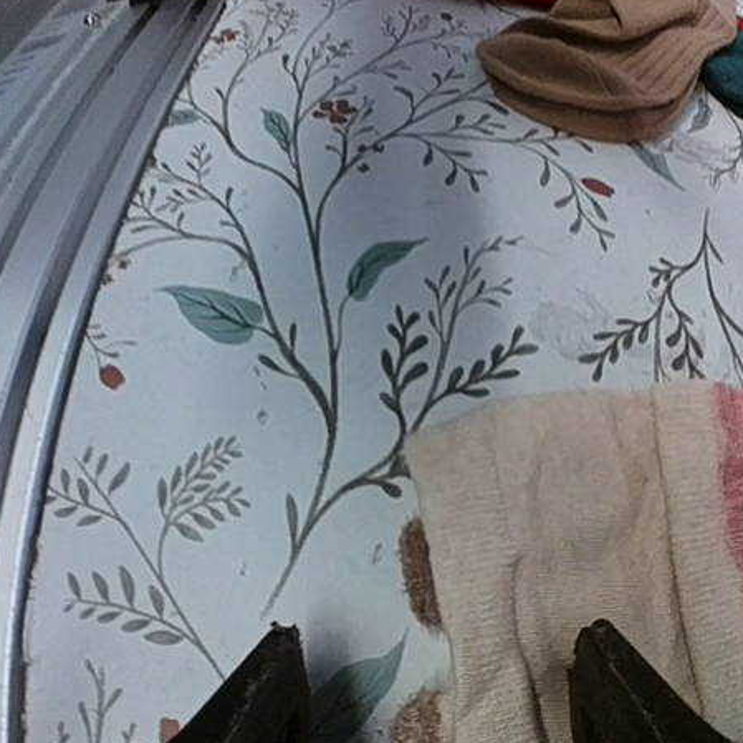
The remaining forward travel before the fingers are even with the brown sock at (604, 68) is fifteen centimetres.
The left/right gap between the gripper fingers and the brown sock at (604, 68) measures six centimetres right.
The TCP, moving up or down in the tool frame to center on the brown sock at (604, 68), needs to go eleven centimetres up.
